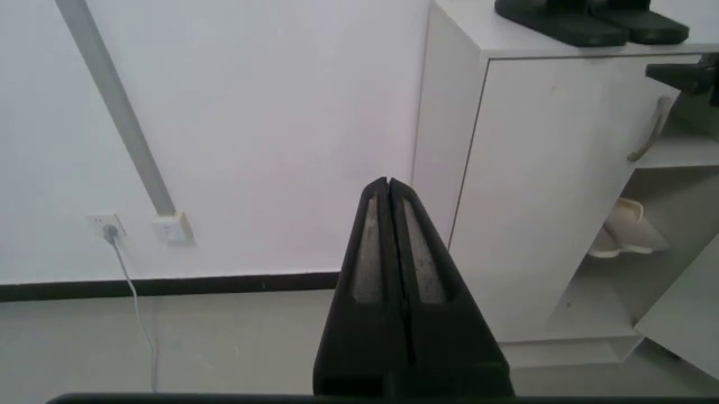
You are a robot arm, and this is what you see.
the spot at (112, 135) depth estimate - 549 millimeters
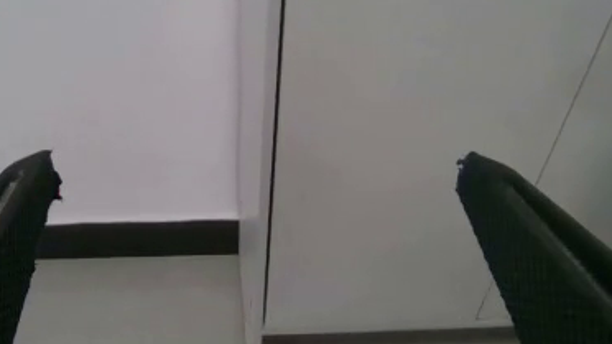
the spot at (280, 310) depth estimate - 474 millimeters
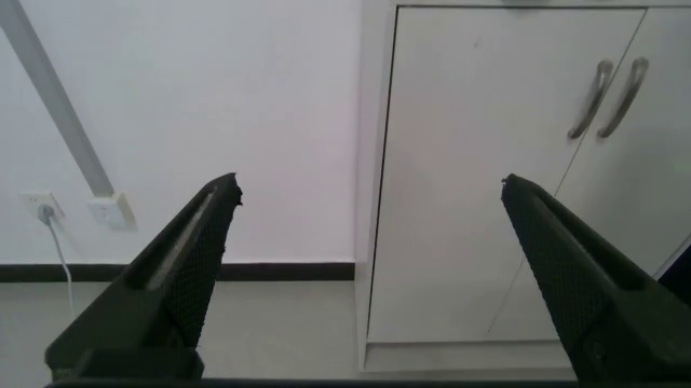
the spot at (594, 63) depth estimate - 288 millimeters
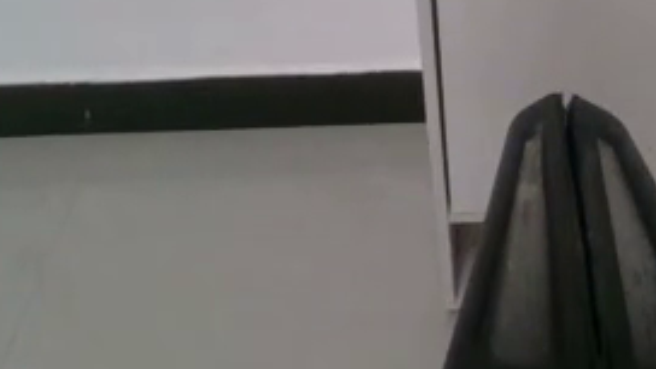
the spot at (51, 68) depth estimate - 681 millimeters
